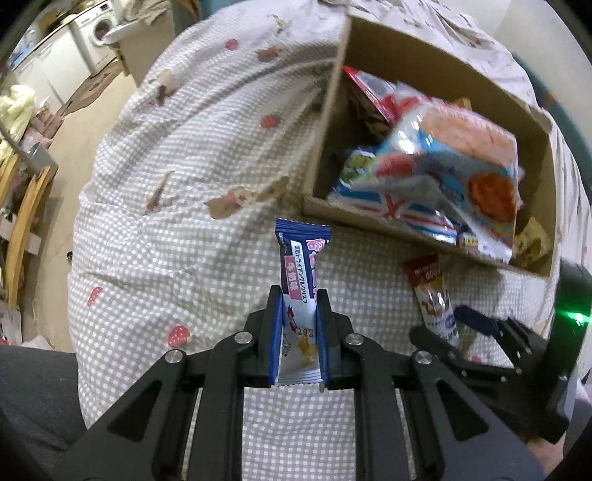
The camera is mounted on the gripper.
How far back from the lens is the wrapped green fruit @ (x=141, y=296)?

no wrapped green fruit in view

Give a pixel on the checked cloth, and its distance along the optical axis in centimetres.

(x=177, y=207), 19.7 cm

